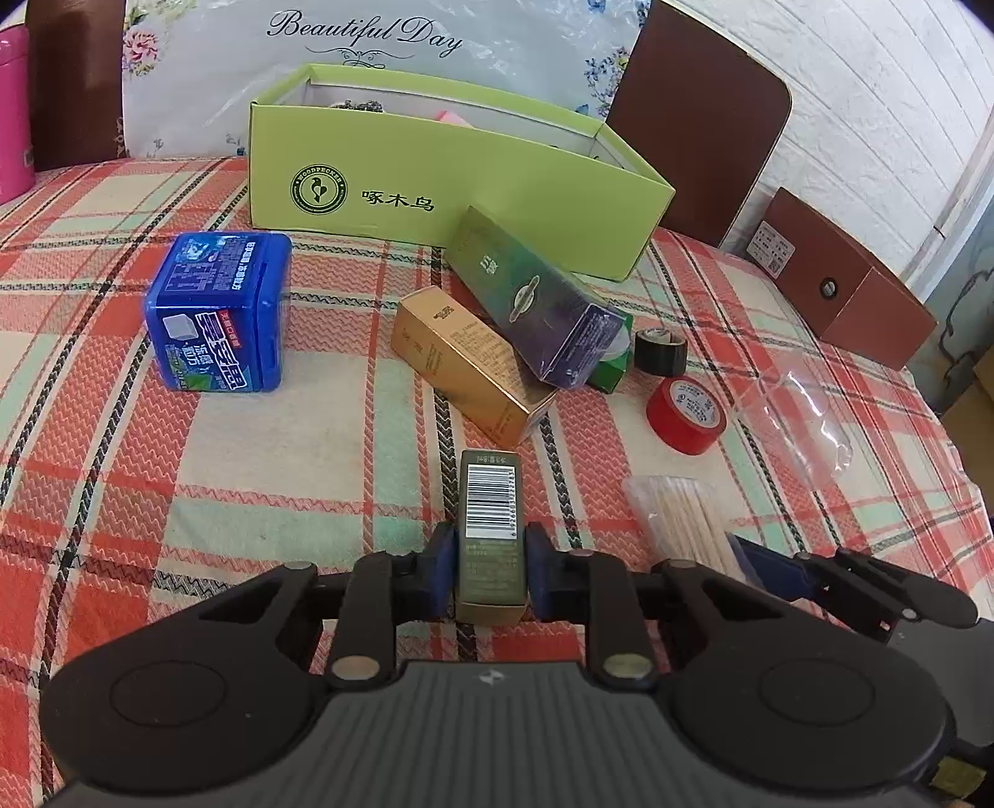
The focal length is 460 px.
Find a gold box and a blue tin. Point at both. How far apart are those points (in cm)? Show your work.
Gold box: pixel (440, 337), depth ≈ 20.0 cm
Blue tin: pixel (215, 301), depth ≈ 14.7 cm
Gap in the image plane ≈ 8.1 cm
Depth gap = 20.0 − 14.7 = 5.3 cm
Distance = √(gap in the image plane² + depth gap²) = √(8.1² + 5.3²) = 9.7 cm
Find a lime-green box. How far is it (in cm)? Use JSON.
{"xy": [398, 175], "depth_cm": 24.9}
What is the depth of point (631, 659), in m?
0.062
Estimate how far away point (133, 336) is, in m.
0.183
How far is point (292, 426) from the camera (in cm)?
18.4
